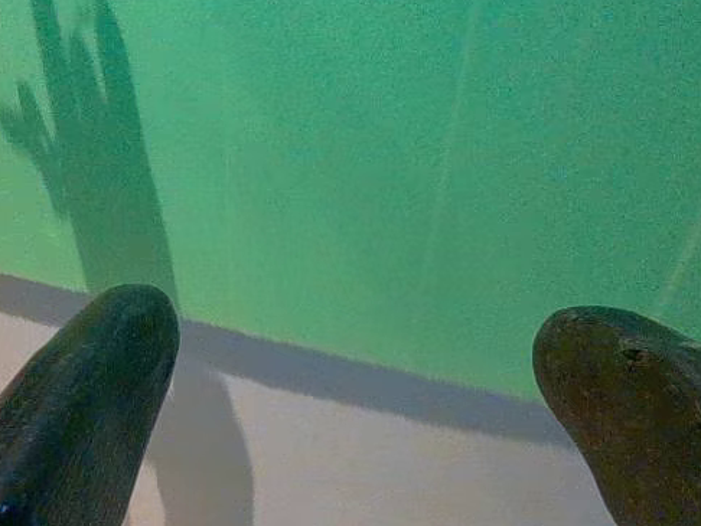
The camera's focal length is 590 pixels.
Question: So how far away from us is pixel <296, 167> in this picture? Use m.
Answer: 0.328

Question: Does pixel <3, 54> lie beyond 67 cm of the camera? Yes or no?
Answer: No.

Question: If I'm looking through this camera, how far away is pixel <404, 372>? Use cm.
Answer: 40.3

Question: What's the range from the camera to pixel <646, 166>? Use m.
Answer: 0.285

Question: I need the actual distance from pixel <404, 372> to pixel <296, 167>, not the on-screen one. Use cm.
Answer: 16.3

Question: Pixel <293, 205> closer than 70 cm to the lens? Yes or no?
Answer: Yes.

